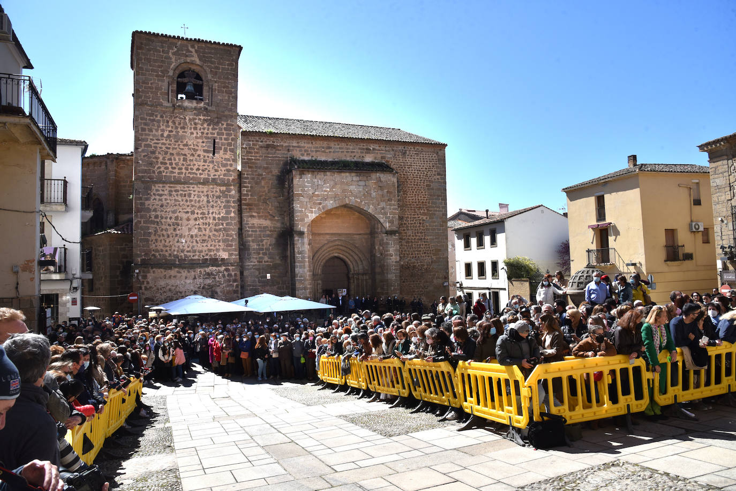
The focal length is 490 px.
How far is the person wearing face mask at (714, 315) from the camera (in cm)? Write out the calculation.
Opposite edges: (713, 301), (714, 326)
Actual size ≈ 36.3 cm
Size in the image = √((714 − 713)² + (326 − 301)²) = 25 px
Depth = focal length × actual size / size in the image = 490 × 36.3 / 25 = 711.5 cm
